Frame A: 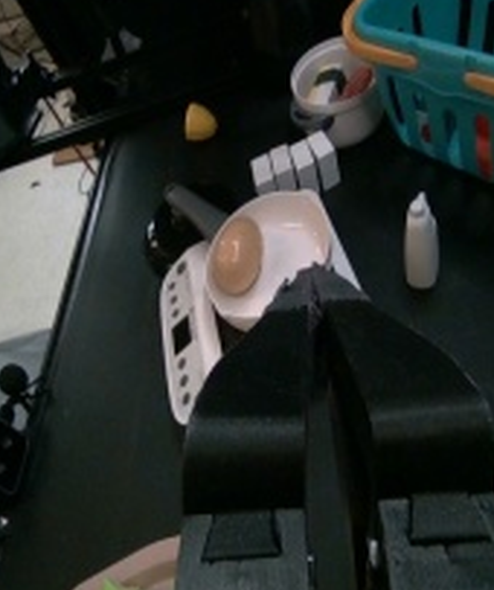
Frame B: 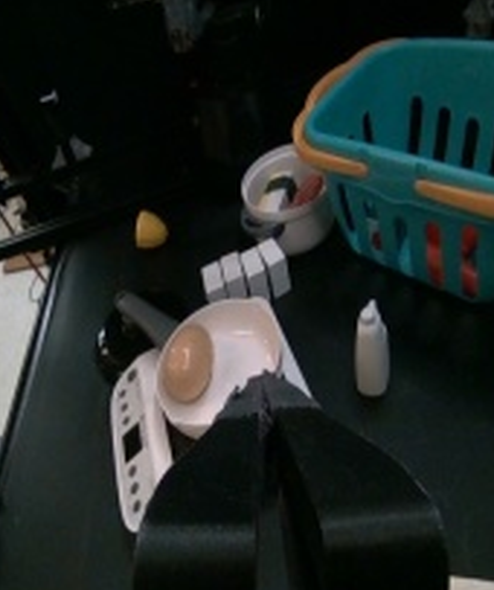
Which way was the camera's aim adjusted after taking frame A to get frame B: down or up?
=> up
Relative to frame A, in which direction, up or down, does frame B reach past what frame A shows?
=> up
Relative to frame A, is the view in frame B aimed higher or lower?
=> higher
